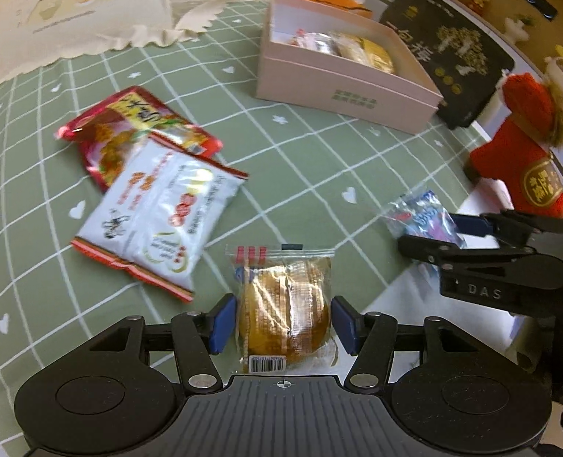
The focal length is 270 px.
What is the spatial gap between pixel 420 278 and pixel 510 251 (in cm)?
8.7

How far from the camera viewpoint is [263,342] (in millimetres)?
128

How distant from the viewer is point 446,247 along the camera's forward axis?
0.16m

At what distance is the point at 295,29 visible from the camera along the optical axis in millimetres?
328

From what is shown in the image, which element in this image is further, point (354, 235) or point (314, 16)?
point (314, 16)

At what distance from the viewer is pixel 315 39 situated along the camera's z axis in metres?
0.29

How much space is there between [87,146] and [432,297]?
30.6 centimetres

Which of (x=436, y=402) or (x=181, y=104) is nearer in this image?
(x=436, y=402)

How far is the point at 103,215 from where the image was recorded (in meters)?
0.15

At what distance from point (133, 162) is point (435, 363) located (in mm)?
199

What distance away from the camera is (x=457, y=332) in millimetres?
75

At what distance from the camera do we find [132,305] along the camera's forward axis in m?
0.15

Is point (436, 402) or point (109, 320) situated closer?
point (436, 402)

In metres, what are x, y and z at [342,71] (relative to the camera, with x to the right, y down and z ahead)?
(0.057, -0.149, 0.226)

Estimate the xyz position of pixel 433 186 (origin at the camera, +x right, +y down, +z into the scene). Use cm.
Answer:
(16.4, -4.7, 26.2)

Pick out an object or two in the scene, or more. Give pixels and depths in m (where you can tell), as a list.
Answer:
- clear-wrapped yellow cake (284,312)
- pink box (340,89): 0.244 m
- red packet (132,125): 0.188 m
- black box (454,55): 0.284 m
- white packet (157,216): 0.157 m
- cream paper bag (73,26)

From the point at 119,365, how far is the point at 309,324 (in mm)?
96

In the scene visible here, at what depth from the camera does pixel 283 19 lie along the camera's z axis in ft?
1.04
